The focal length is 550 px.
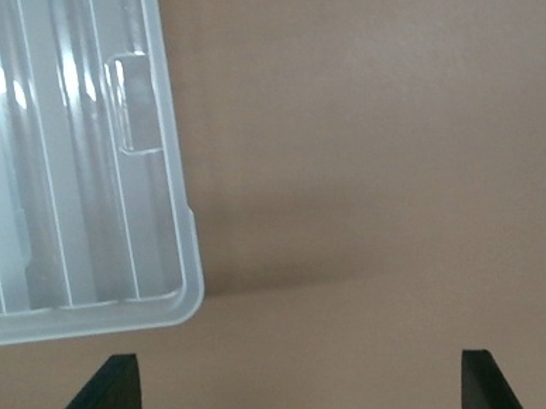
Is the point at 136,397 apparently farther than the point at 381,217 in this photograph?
No

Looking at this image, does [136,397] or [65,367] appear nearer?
[136,397]

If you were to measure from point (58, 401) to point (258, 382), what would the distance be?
25.1cm

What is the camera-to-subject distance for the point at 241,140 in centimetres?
65.2

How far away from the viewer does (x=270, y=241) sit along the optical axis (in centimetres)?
66.8

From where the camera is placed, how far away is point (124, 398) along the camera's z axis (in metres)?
0.148

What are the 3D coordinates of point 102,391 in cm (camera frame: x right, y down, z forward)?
(-3.9, 4.4, 13.7)

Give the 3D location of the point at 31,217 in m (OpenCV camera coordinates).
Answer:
(-0.276, 0.014, 0.669)

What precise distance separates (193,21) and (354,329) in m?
0.415

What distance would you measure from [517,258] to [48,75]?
58.5 cm

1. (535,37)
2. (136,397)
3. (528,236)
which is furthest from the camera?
(528,236)

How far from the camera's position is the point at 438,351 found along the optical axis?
2.191 ft

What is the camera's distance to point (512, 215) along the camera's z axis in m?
0.628

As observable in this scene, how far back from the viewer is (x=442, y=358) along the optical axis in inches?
26.34

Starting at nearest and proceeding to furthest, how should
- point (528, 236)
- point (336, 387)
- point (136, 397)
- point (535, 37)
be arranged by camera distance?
point (136, 397) → point (535, 37) → point (528, 236) → point (336, 387)

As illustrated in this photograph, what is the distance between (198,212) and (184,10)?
0.779ft

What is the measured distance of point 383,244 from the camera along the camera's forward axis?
653mm

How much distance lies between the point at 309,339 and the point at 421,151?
0.267 meters

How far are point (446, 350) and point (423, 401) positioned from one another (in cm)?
7.1

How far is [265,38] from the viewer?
2.059 ft

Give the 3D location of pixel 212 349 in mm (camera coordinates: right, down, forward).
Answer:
(-72, 177, 700)

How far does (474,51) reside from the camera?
1.972 feet
